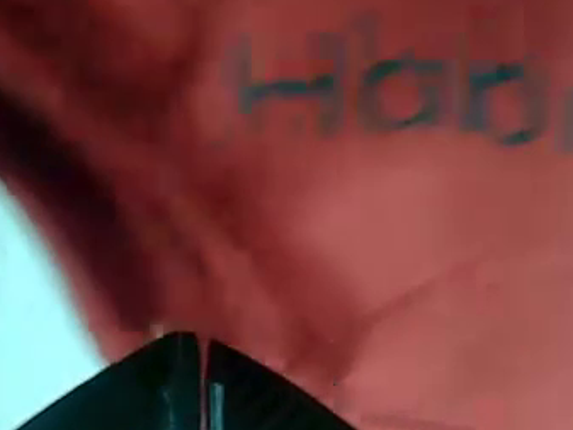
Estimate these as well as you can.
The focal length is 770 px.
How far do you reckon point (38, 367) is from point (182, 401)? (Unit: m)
0.075 metres
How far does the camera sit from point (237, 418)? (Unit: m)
0.111 metres
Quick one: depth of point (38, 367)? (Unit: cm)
18.3 centimetres
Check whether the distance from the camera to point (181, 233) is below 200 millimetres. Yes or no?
yes
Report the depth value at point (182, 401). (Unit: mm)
123 millimetres
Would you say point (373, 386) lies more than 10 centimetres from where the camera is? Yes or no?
yes
